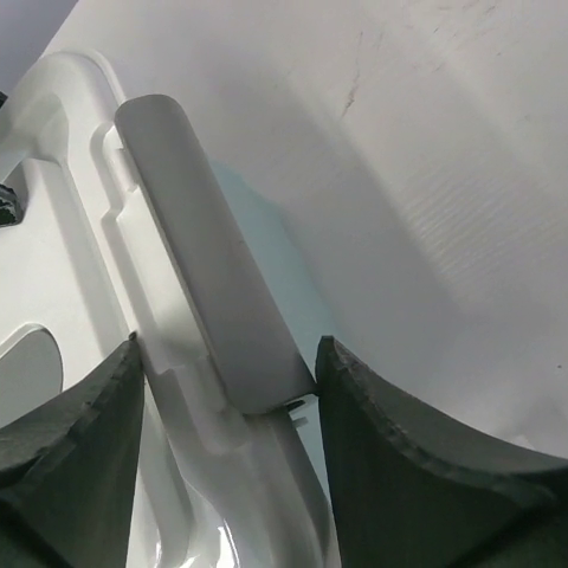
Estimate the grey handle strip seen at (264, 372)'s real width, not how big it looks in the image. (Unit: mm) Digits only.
20

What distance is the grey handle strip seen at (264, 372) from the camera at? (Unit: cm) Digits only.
12.5

